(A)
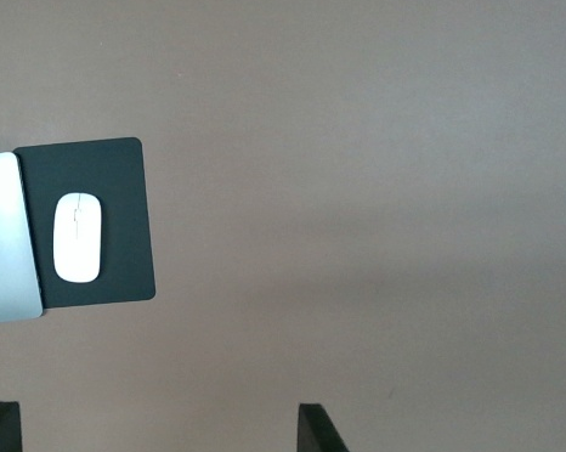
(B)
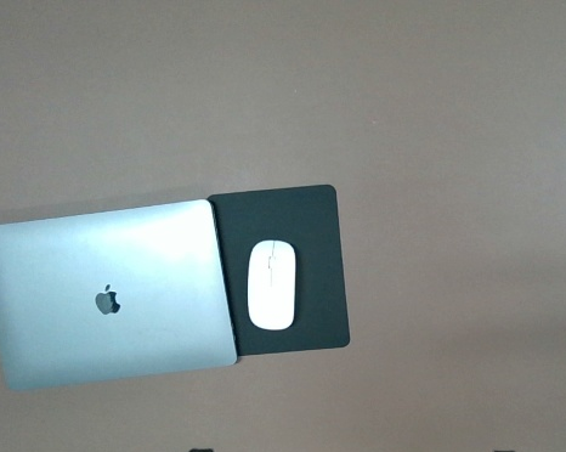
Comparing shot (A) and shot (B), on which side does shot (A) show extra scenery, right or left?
right
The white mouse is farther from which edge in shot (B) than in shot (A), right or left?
left
